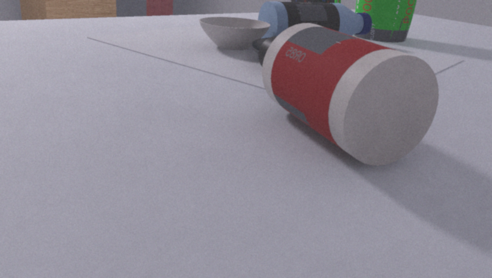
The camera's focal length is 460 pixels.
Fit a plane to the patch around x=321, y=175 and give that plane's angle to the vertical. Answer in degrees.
90

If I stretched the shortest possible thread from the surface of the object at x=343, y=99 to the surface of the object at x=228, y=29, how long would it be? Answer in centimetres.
14.3

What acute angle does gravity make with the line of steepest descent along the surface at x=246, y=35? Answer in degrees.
33

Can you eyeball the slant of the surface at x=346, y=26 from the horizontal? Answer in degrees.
89

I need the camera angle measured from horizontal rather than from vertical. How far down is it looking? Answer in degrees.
22

